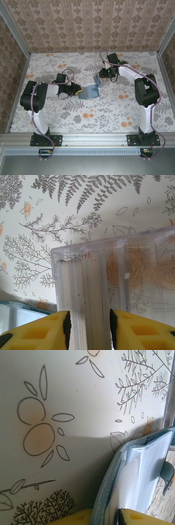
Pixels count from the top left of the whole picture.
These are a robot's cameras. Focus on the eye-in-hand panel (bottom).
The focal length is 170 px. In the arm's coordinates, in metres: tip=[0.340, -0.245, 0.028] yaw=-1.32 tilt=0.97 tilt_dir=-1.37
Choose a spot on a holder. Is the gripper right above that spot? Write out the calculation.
Holder: pixel (137, 475)
Going straight down, the gripper lands at: (107, 515)
Gap right in the image ≈ 0.047 m
Gap up in the image ≈ -0.002 m
Image right, in the arm's axes = (cos(yaw), sin(yaw)) = (cos(-1.32), sin(-1.32)) = (0.248, -0.969)
Image up, in the arm's axes = (-sin(yaw), cos(yaw)) = (0.969, 0.248)
Move = gap right · image right + gap up · image up = 0.047 · (0.248, -0.969) + (-0.002) · (0.969, 0.248) = (0.010, -0.046) m
Target = tip + move = (0.340, -0.245) + (0.010, -0.046) = (0.350, -0.291) m
Length of the move = √(0.010² + (-0.046)²) = 0.047 m
Lined up (within 0.02 m)? 0.047 ≥ 0.02, so no
